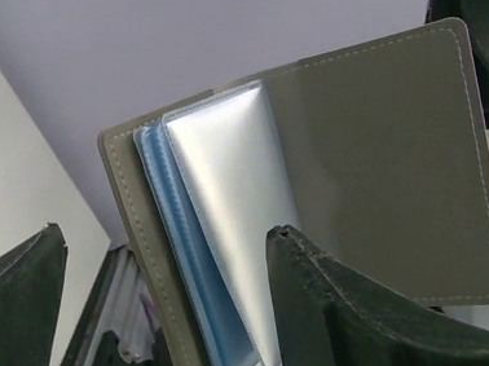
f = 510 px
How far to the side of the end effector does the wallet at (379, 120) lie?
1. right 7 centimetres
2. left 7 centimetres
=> 1.
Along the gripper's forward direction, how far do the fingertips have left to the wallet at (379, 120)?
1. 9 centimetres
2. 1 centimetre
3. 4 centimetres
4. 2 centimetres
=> 3.
